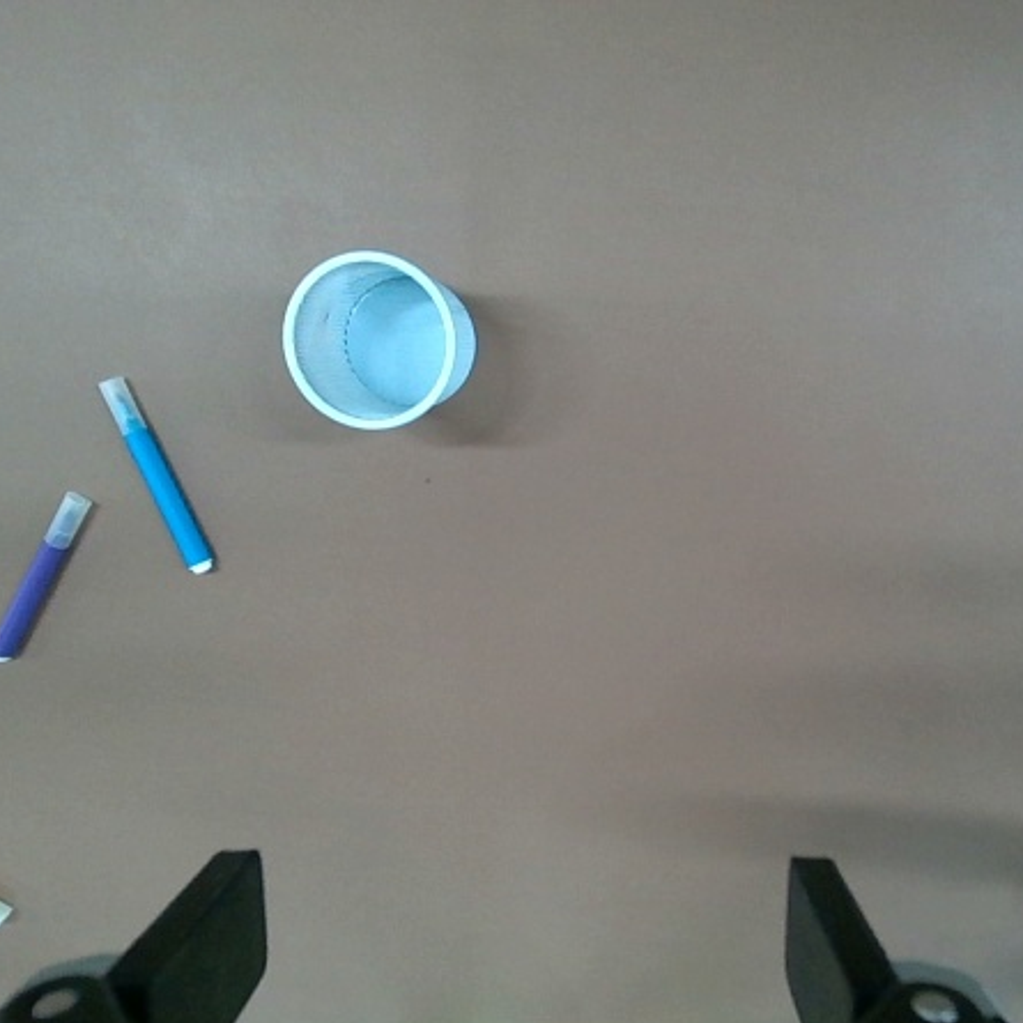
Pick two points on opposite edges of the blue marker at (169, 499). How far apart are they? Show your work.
Real span: about 13.3 cm
Edges: (111, 380), (204, 570)
Span in the image = sqrt((204 - 111)^2 + (570 - 380)^2) = 212 px
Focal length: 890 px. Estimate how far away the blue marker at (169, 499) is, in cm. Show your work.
Depth = focal length * real span / span in the image = 890 * 13.3 / 212 = 55.8 cm
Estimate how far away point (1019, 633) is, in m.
0.589
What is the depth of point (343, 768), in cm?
62.2
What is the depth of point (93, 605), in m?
0.598
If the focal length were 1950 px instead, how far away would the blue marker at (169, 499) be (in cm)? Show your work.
Depth = focal length * real span / span in the image = 1950 * 13.3 / 212 = 122.3 cm
